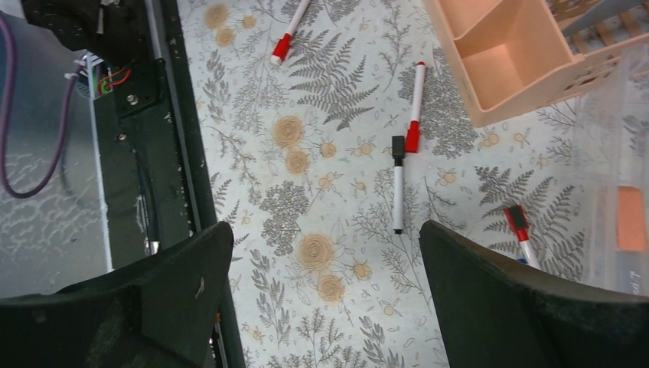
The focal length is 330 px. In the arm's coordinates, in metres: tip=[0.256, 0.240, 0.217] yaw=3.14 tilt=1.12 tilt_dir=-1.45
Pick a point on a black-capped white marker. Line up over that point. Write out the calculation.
Black-capped white marker: at (397, 138)
Spot straight below the gripper: (378, 249)
Error right in the picture ≈ 0.028 m
Error up in the picture ≈ 0.115 m
Picture right, in the arm's axes = (cos(yaw), sin(yaw)) = (cos(3.14), sin(3.14)) = (-1.000, 0.002)
Picture up, in the arm's axes = (-sin(yaw), cos(yaw)) = (-0.002, -1.000)
Move = error right * picture right + error up * picture up = 0.028 * (-1.000, 0.002) + 0.115 * (-0.002, -1.000) = (-0.028, -0.115) m
New position = tip + move = (0.256, 0.240) + (-0.028, -0.115) = (0.228, 0.125) m
Length of the move = sqrt((-0.028)^2 + (-0.115)^2) = 0.118 m
Lined up to begin with (within 0.02 m)? 0.118 >= 0.02, so no
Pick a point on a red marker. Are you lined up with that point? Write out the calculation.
Red marker: at (282, 46)
Spot straight below the gripper: (378, 249)
Error right in the picture ≈ -0.105 m
Error up in the picture ≈ 0.250 m
Picture right, in the arm's axes = (cos(yaw), sin(yaw)) = (cos(3.14), sin(3.14)) = (-1.000, 0.002)
Picture up, in the arm's axes = (-sin(yaw), cos(yaw)) = (-0.002, -1.000)
Move = error right * picture right + error up * picture up = -0.105 * (-1.000, 0.002) + 0.250 * (-0.002, -1.000) = (0.104, -0.250) m
New position = tip + move = (0.256, 0.240) + (0.104, -0.250) = (0.360, -0.010) m
Length of the move = sqrt(0.104^2 + (-0.250)^2) = 0.271 m
Lined up (within 0.02 m)? 0.271 >= 0.02, so no
